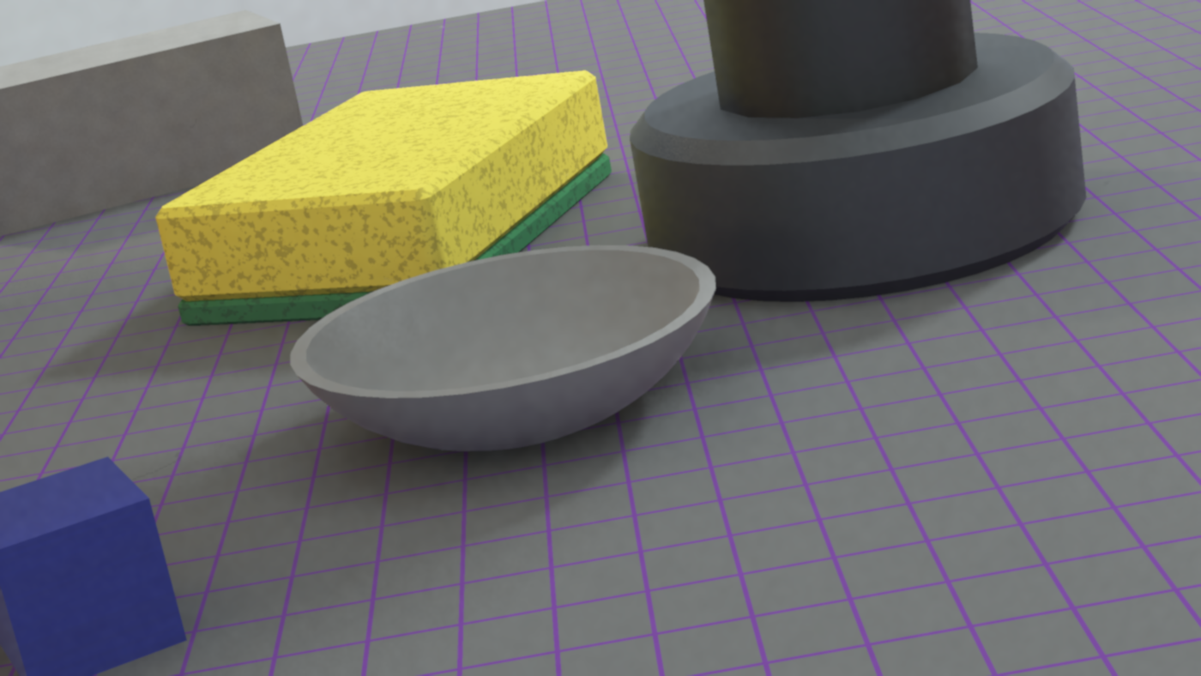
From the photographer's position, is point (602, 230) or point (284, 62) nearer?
point (602, 230)

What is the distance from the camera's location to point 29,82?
0.595 metres

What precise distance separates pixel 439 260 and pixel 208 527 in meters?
0.110

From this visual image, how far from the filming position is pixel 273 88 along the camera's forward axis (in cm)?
62.4

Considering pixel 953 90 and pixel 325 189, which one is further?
pixel 325 189

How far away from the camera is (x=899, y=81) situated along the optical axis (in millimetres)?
418

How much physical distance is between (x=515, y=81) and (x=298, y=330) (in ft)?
0.373

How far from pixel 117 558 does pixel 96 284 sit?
9.28 inches

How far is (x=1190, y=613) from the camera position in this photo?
26.9cm

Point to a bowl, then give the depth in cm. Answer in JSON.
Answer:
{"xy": [507, 342], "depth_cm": 40.8}

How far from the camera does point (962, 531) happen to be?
30.5cm

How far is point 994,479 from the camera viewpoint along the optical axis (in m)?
0.320

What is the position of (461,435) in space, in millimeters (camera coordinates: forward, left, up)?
(352, 24, -17)

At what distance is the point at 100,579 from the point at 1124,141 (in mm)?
288

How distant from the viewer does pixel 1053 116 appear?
41.7 cm

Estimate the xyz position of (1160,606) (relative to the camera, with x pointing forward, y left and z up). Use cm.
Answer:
(27.3, -7.6, -3.6)

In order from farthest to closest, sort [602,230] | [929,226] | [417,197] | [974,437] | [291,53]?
[291,53], [602,230], [417,197], [929,226], [974,437]

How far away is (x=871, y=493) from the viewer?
0.323 metres
